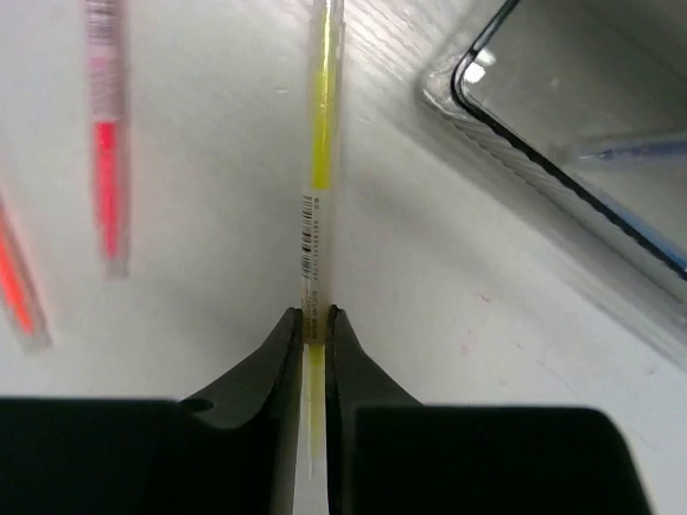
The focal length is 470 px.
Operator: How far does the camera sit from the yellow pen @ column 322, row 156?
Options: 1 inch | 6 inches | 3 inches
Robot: 6 inches
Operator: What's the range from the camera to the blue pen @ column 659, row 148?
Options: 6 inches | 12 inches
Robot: 6 inches
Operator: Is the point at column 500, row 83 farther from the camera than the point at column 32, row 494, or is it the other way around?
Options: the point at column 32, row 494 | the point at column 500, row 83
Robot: the point at column 500, row 83
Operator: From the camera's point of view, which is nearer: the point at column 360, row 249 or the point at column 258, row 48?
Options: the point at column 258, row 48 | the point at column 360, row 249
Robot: the point at column 258, row 48
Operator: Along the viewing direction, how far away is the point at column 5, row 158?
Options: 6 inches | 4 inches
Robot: 6 inches
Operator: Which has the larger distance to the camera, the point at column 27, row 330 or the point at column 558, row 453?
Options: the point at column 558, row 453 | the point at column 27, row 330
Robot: the point at column 27, row 330
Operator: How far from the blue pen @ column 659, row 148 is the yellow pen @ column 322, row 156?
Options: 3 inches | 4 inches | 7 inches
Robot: 4 inches
